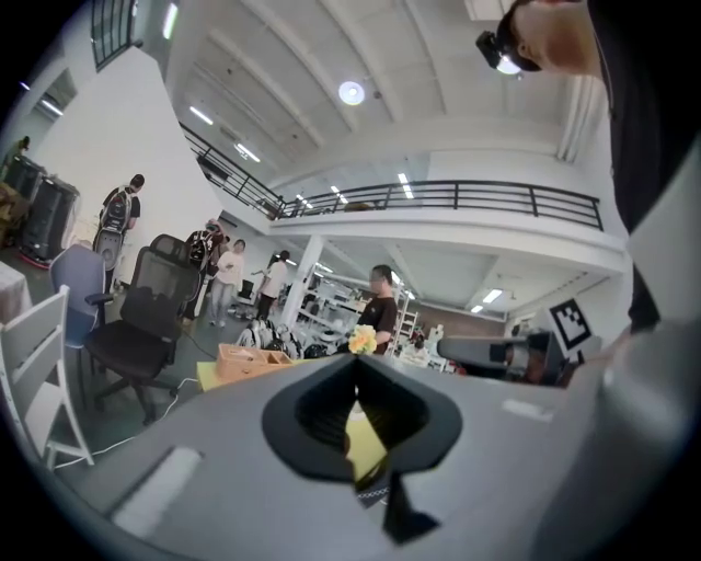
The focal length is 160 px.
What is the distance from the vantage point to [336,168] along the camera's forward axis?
4.684 metres

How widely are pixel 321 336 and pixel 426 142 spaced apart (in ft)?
16.228

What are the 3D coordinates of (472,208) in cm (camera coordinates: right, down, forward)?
(201.8, -112.2, 231.5)

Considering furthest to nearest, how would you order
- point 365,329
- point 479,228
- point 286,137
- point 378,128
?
1. point 286,137
2. point 378,128
3. point 479,228
4. point 365,329

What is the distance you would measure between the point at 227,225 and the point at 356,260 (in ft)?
14.394

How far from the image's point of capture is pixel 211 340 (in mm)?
1890

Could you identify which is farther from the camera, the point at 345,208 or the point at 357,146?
the point at 357,146

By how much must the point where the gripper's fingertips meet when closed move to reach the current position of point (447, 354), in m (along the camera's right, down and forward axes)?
(0.107, 0.043, 0.063)

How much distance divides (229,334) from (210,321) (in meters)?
0.511

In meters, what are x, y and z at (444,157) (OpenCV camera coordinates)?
(2.072, -2.680, 2.991)

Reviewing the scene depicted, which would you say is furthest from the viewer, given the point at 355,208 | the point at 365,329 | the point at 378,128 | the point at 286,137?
the point at 286,137

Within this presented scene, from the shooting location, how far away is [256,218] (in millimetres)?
4443

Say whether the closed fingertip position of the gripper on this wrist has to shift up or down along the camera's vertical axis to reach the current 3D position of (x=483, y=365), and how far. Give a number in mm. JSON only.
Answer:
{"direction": "down", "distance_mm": 48}

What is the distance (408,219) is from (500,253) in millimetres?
1456

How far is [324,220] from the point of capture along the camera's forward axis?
3414 millimetres

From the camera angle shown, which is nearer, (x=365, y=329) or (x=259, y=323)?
(x=365, y=329)

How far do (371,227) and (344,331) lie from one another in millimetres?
1859

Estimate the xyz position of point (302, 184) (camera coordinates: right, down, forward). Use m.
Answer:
(-2.276, -4.157, 6.844)

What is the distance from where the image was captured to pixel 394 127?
3.799 meters

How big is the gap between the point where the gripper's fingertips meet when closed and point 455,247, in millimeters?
2597

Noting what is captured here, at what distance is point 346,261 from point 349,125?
4472 millimetres

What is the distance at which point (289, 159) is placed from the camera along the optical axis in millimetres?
5835

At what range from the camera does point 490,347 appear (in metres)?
0.144

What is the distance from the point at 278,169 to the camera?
635.1 cm

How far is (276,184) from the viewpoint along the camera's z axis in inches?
242.88

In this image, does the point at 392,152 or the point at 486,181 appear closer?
the point at 486,181

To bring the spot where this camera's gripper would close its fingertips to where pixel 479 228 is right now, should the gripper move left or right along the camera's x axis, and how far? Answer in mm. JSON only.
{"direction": "right", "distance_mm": 1771}
